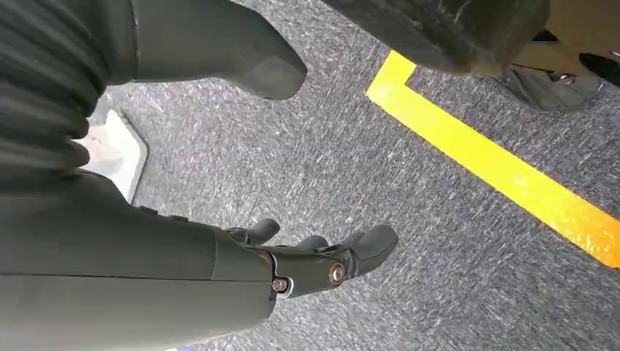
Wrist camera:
<question>For this photo, is the spot at (512, 136) or the spot at (215, 194) closer to the camera?
(1) the spot at (512, 136) (2) the spot at (215, 194)</question>
<answer>1</answer>
<question>What is the true 3D distance from the spot at (539, 260) to the spot at (512, 136)?
(1) 870 mm (2) 219 mm (3) 436 mm (4) 110 mm</question>
<answer>2</answer>
<question>Tell me how far into the scene the spot at (392, 108) sits, measured from the camera.
(1) 259 mm (2) 623 mm (3) 402 mm</question>
<answer>2</answer>
<question>Can you tell how far the spot at (302, 217) is from the camera?
(1) 484 mm (2) 786 mm (3) 2070 mm (4) 1275 mm</question>
<answer>2</answer>
<question>300 mm — is the spot at (533, 325) closer than that to the camera?
(1) No (2) Yes</question>
<answer>1</answer>
<question>What's the range from the camera to the spot at (539, 260)?
(1) 2371 mm (2) 536 mm (3) 1127 mm</question>
<answer>2</answer>
<question>Quick one: depth of the spot at (392, 175)?
(1) 4735 mm (2) 2435 mm (3) 644 mm (4) 1252 mm</question>
<answer>3</answer>
